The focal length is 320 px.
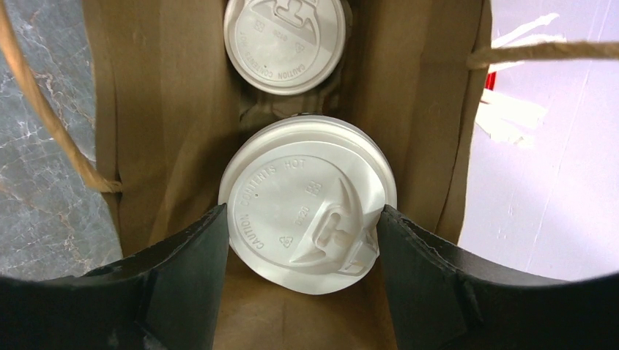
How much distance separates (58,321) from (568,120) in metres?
0.657

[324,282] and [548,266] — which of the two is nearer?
[324,282]

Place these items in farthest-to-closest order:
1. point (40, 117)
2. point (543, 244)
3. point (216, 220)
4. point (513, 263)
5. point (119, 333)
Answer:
point (513, 263) > point (543, 244) > point (40, 117) > point (216, 220) > point (119, 333)

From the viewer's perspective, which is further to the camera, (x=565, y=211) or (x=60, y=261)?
(x=565, y=211)

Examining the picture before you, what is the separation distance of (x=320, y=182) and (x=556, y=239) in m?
0.616

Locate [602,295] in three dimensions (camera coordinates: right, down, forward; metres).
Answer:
(0.037, 0.015, 0.040)

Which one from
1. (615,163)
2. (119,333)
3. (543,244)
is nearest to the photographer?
(119,333)

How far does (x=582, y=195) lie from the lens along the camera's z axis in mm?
521

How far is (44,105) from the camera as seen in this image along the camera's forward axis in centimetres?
23.9

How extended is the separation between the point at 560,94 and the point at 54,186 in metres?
0.677

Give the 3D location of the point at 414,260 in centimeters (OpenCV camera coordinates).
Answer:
(3.2, 2.6, 9.7)

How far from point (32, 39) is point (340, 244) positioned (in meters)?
0.263

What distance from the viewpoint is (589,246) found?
53.2 cm

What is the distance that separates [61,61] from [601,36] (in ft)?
2.164

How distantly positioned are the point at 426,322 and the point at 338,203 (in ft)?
0.218

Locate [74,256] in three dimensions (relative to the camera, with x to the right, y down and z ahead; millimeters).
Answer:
(-212, 74, 282)

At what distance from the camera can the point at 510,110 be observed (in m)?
0.425

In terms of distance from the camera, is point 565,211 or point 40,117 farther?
point 565,211

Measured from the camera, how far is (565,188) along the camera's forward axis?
535 millimetres

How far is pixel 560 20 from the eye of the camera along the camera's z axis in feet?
1.583

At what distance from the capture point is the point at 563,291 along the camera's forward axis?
0.043 m

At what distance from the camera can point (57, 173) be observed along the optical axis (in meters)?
0.257

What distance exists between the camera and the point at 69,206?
26.9 cm
